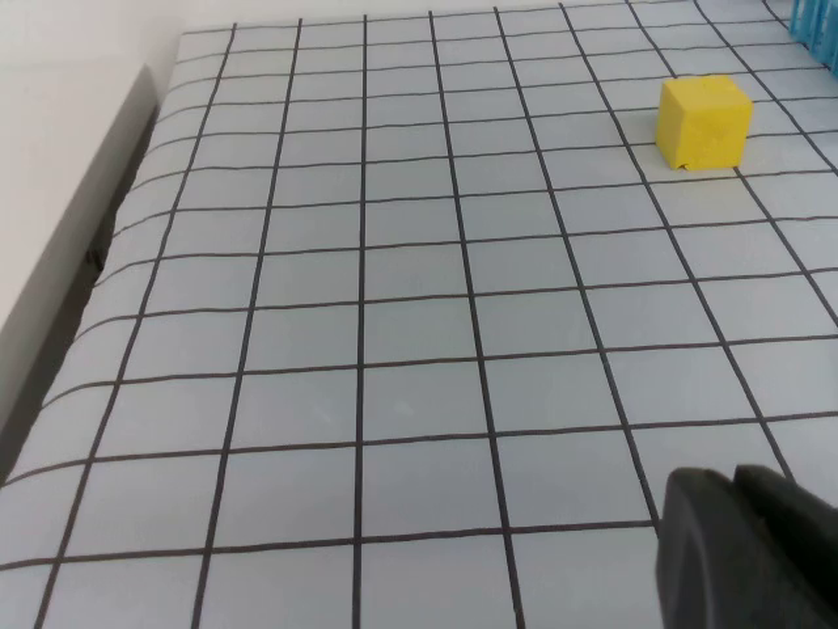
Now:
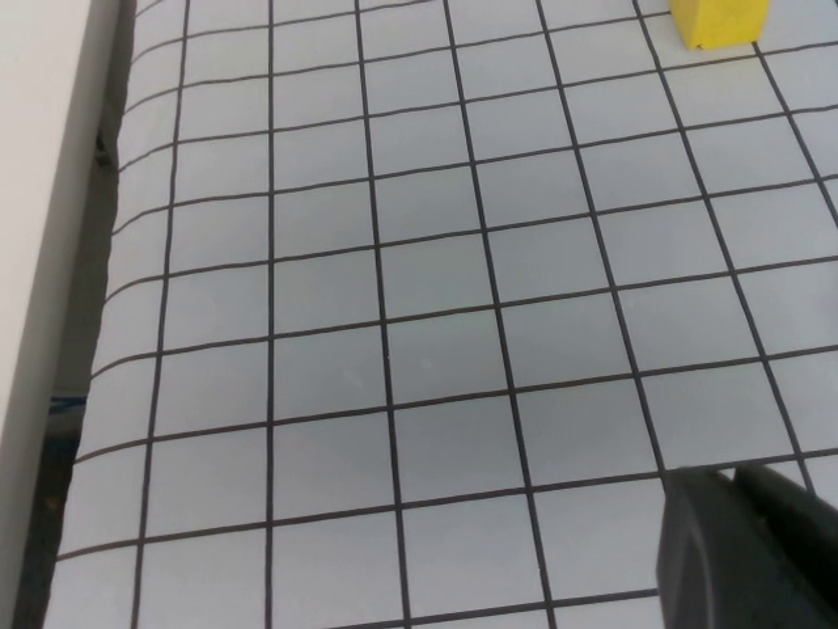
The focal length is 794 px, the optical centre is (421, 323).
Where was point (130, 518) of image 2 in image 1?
[51, 538]
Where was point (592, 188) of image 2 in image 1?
[580, 267]
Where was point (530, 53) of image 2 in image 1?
[523, 165]
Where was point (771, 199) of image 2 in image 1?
[759, 286]
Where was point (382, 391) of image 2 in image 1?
[352, 428]
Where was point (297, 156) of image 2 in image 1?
[292, 227]
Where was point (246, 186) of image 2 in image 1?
[237, 247]
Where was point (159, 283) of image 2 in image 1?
[131, 322]
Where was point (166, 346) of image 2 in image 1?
[127, 376]
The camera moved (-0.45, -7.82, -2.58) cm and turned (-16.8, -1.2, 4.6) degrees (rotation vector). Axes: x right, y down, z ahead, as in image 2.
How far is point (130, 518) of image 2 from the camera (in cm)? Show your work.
Match in image 1: (51, 538)
Lens distortion: small
With the camera's turn undone = (51, 538) rotated by (16.8, 1.2, -4.6) degrees = (93, 326)
Parallax in y = 326 - 518 = -192 px
Pixels from centre = 326 - 323 = 3 px
Depth = (focal length * move down - pixels from centre * move ahead) / parallax = (794 * (-7.82) - 3 * (-2.58)) / (-192) = (-6209.08 - (-7.74)) / (-192) = -6201.34 / (-192) = 32.3 cm
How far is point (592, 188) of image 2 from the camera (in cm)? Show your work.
Match in image 1: (580, 267)
Lens distortion: small
With the camera's turn undone = (580, 267) rotated by (16.8, 1.2, -4.6) degrees = (594, 5)
Parallax in y = 5 - 188 = -183 px
Pixels from centre = 5 - 323 = -318 px
Depth = (focal length * move down - pixels from centre * move ahead) / parallax = (794 * (-7.82) - (-318) * (-2.58)) / (-183) = (-6209.08 - 820.44) / (-183) = -7029.52 / (-183) = 38.4 cm
